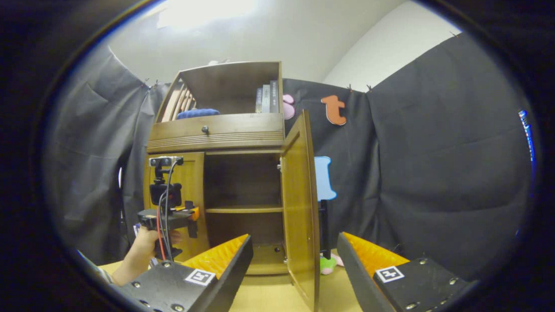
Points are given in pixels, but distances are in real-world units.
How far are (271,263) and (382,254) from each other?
2.098ft

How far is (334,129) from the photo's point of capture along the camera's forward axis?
3.452ft

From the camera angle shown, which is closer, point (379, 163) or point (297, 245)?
point (297, 245)

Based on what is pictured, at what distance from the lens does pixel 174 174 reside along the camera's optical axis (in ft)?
1.601

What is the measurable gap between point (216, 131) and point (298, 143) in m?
0.351

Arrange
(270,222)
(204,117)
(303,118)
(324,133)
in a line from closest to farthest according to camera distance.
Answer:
(303,118) → (204,117) → (270,222) → (324,133)

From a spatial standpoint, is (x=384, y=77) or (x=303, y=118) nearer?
(x=303, y=118)

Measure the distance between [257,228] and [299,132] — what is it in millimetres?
732

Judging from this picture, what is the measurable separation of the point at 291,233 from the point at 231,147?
0.366m

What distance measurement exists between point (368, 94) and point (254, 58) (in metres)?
1.694

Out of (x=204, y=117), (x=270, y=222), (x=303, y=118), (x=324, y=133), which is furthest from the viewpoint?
(x=324, y=133)

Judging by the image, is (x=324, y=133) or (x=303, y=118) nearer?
(x=303, y=118)

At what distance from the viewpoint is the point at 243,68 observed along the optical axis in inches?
29.89

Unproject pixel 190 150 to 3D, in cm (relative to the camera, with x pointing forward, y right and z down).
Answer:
(52.1, -31.6, -2.8)

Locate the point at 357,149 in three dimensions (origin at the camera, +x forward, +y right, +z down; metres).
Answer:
(1.009, 0.550, -0.060)

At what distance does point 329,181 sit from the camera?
2.986 ft

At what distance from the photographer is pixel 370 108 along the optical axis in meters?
1.168

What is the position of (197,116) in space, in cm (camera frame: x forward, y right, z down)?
(58.1, -32.6, -18.7)

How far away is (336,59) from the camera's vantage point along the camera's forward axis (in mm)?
1968

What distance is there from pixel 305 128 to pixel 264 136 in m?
0.292

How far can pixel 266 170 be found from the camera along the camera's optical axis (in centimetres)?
87.9

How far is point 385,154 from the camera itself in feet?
3.118

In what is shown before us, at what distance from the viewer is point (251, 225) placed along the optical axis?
2.674ft
